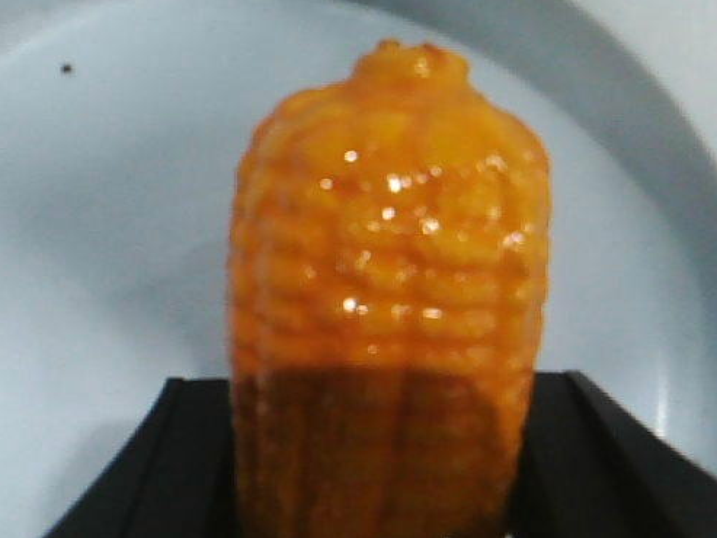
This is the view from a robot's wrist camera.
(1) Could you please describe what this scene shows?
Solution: A shiny orange-yellow object that looks like a corn cob is seen close up over a pale, round plate-like surface. Dark gripper parts appear at the bottom on either side of it, and its lower part is in shadow. The picture is somewhat blurry, and a small dark speck is visible toward the upper left.
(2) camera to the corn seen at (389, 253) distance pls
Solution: 80 mm
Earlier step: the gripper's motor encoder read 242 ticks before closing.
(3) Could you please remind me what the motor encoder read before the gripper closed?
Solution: The motor encoder read 242 ticks before the gripper closed.
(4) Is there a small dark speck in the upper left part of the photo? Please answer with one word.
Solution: Yes
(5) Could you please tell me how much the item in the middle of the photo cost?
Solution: I can't tell its price from the photo.
